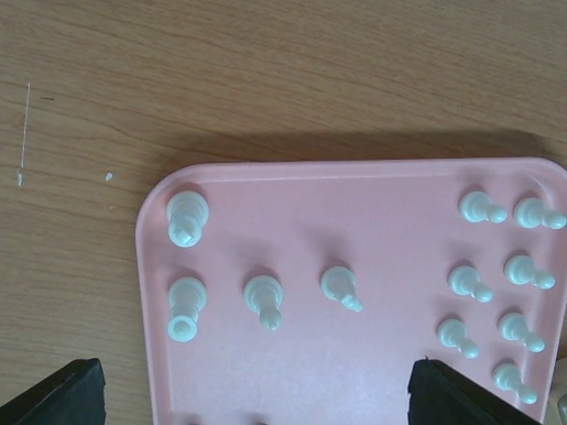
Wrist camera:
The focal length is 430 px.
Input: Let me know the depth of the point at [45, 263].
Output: 20.1 cm
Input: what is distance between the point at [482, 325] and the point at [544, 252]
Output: 5.1 cm
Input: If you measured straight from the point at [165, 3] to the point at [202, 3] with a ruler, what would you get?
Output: 1.6 cm
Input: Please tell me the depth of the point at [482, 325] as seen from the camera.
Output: 24.4 cm
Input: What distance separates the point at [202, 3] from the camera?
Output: 18.7 cm
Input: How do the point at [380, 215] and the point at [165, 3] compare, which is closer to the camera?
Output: the point at [165, 3]
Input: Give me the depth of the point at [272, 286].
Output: 21.3 cm
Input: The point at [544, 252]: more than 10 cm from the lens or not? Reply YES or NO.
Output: YES
